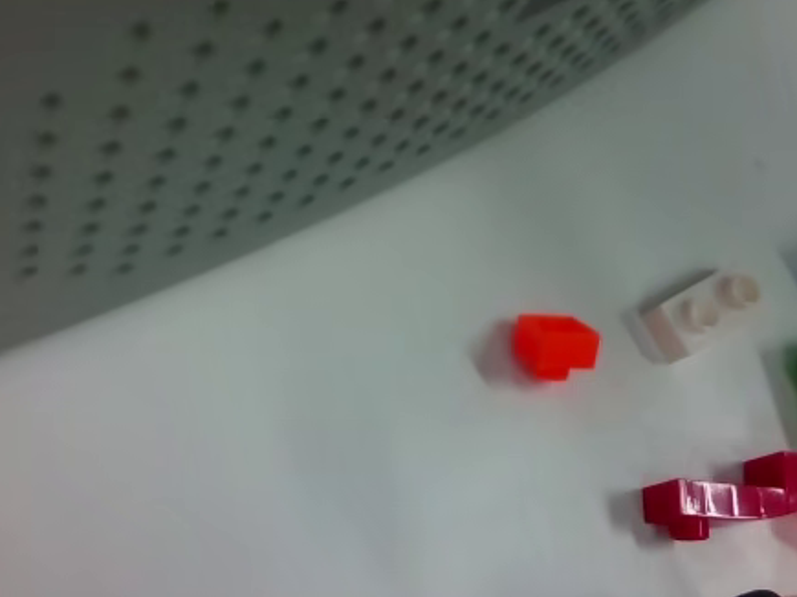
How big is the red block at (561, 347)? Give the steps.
True span ~ 2.1 cm
Edge pixels: (513, 347), (600, 347)
Apparent span = 600 - 513 = 87 px
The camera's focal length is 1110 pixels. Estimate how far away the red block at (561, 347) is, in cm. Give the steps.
Distance from the camera = focal length * true span / apparent span = 1110 * 2.1 / 87 = 26.8 cm
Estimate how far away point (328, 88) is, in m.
0.175
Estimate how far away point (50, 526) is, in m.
0.231
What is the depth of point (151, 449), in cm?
24.3
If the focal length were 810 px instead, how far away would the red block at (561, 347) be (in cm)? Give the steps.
Distance from the camera = focal length * true span / apparent span = 810 * 2.1 / 87 = 19.6 cm
